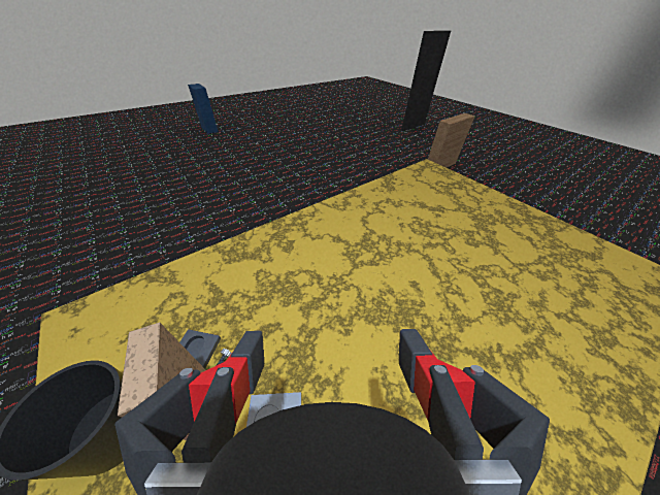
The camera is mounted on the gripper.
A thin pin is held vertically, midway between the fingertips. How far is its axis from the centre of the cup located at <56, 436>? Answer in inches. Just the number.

9.2

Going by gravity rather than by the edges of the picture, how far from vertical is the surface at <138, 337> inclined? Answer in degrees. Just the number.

90

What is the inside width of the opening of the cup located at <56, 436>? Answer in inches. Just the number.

3.1

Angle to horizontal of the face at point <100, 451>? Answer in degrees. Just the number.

87

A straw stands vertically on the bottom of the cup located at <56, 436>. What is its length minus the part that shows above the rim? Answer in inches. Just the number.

2.8

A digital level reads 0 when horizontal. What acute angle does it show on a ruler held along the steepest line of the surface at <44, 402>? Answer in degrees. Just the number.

87

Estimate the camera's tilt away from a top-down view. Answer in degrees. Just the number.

45

